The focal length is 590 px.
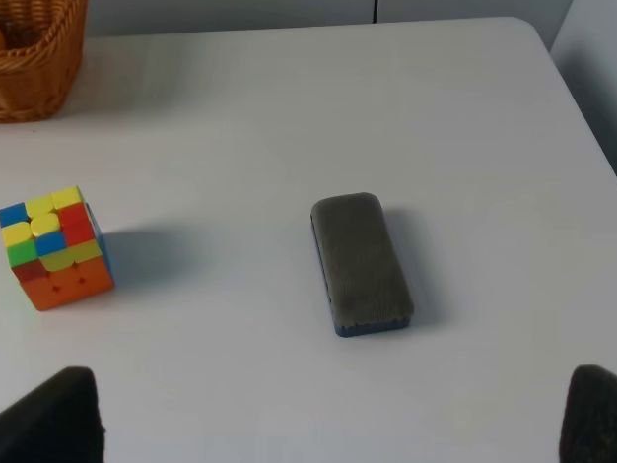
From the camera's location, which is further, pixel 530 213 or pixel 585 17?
pixel 585 17

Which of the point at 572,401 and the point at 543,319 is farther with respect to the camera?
the point at 543,319

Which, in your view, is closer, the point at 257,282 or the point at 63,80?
the point at 257,282

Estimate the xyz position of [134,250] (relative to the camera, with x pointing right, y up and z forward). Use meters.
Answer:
(-0.135, -0.015, 0.463)

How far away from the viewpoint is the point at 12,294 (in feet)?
1.435

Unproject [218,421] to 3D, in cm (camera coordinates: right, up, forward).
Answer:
(-5.7, -12.1, 37.9)

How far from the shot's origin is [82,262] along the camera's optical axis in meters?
0.404

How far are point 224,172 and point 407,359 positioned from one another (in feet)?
0.741

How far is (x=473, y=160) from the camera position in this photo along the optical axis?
1.731ft

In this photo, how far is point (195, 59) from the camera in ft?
2.019

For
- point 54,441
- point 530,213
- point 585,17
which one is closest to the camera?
point 54,441

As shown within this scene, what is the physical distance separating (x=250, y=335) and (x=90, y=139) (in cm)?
25.3

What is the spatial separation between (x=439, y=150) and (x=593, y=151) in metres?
0.137

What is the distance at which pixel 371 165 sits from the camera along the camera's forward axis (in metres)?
0.522

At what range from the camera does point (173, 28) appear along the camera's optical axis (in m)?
0.745

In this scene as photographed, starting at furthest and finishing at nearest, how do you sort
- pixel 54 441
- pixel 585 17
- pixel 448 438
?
pixel 585 17 > pixel 448 438 > pixel 54 441

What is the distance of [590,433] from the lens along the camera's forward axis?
106 millimetres

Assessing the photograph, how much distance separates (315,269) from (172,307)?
0.109 meters

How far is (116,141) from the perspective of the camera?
540 millimetres

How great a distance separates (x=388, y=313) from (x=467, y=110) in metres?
0.259

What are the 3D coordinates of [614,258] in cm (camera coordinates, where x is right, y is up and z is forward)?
(23.5, -2.1, 46.1)

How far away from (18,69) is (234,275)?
0.250 m

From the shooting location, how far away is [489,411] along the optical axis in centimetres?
38.4
